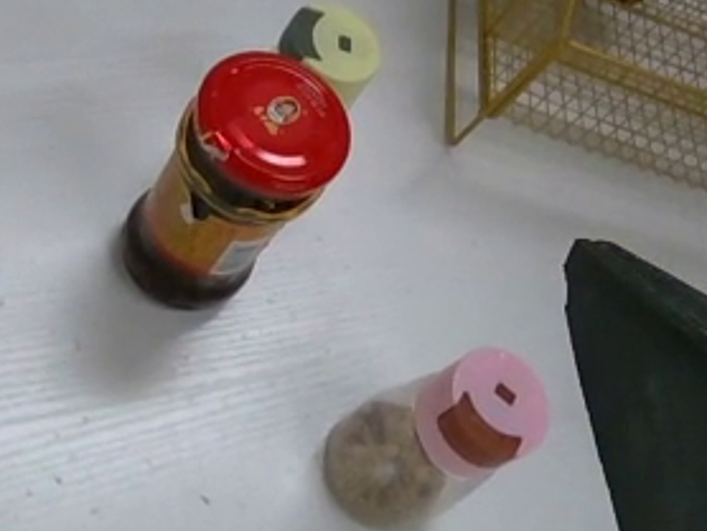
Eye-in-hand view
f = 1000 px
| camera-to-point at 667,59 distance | 74.1 centimeters |
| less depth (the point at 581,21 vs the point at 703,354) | The point at 703,354 |
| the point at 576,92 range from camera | 68.3 centimeters |
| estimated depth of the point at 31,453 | 42.9 centimeters |
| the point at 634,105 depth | 70.5 centimeters |
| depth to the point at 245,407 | 48.1 centimeters |
